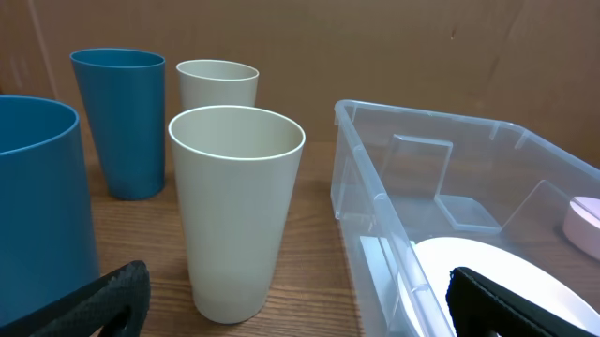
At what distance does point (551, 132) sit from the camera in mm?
636

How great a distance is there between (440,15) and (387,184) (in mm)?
307

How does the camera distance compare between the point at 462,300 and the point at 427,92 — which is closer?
the point at 462,300

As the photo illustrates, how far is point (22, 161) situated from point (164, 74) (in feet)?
0.694

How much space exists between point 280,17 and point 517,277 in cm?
48.7

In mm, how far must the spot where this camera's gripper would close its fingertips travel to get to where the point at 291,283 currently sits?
225

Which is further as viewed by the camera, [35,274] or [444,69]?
[444,69]

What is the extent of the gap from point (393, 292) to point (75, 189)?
21.7 cm

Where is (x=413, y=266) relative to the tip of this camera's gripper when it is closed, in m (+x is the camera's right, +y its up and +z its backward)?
(0.061, -0.018, -0.066)

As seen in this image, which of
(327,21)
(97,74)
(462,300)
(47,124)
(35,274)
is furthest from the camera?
(327,21)

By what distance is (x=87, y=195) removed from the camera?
0.203 metres

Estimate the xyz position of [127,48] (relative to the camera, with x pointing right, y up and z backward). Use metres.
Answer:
(-0.299, 0.210, -0.521)

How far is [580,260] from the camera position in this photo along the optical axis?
327 millimetres

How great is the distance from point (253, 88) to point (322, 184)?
202mm

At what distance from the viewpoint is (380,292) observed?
24.0cm

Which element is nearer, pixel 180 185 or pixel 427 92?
pixel 180 185

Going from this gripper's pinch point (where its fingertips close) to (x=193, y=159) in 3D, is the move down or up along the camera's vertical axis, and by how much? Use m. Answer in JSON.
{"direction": "up", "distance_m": 0.039}

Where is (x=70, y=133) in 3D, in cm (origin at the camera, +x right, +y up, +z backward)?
(-13.1, 2.1, -17.1)

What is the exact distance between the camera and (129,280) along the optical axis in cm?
8.4

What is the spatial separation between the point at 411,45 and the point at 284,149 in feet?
1.372

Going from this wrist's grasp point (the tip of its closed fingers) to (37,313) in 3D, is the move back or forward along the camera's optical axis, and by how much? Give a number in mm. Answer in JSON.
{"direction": "back", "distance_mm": 33}

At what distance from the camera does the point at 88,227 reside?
0.207 metres

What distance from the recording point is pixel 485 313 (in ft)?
0.251

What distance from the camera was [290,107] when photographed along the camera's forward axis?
1.924 ft

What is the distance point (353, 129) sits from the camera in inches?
12.68

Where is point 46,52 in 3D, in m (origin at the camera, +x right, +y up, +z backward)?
(-0.441, 0.203, -0.522)

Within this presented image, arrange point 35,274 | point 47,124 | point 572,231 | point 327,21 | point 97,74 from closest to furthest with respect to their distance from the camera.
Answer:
point 35,274
point 47,124
point 97,74
point 572,231
point 327,21
